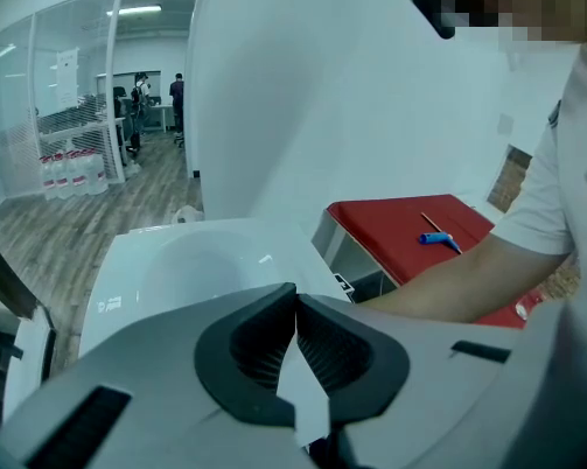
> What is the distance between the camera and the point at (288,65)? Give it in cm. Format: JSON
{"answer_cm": 26.1}
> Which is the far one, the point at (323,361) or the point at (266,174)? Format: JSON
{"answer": "point at (266,174)"}
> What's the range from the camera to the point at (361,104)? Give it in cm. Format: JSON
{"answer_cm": 37.6}
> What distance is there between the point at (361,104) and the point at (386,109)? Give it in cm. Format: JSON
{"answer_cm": 11.2}
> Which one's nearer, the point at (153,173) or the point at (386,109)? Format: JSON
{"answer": "point at (386,109)"}
